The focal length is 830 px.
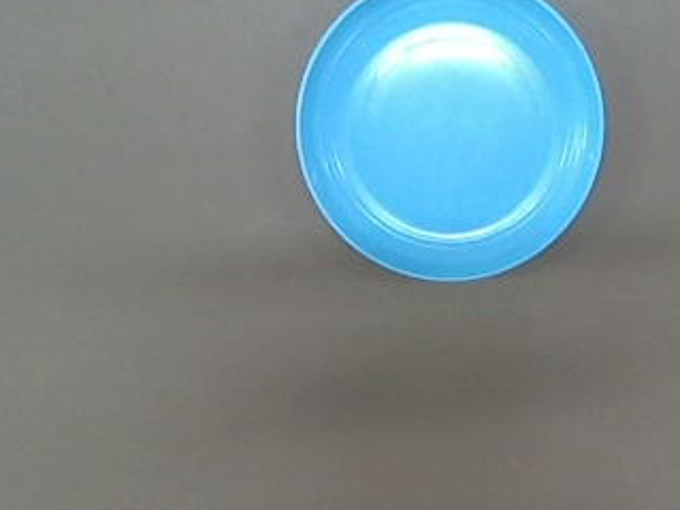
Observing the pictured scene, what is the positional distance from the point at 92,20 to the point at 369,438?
0.339 meters

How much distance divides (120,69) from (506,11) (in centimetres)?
25.3

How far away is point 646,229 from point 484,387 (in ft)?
0.521

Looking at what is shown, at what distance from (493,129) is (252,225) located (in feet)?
0.576

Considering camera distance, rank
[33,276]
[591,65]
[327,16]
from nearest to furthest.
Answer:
1. [591,65]
2. [327,16]
3. [33,276]

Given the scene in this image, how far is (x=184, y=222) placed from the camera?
583 millimetres

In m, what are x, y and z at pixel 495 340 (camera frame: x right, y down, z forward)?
(0.111, 0.060, 0.575)

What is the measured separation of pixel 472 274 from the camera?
0.546m

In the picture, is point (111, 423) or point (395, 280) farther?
point (111, 423)

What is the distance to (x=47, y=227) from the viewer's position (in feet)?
1.952

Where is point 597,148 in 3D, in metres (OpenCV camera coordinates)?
(0.166, -0.068, 0.518)

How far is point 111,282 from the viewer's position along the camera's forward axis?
59.8 cm

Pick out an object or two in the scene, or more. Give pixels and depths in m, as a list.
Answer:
- empty blue plate (450, 126): 0.543 m

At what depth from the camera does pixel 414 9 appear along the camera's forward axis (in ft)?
1.732

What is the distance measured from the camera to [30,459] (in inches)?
25.02

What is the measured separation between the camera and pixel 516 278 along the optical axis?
0.564 m

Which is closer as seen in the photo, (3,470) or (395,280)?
(395,280)

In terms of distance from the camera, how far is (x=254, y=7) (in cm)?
54.8
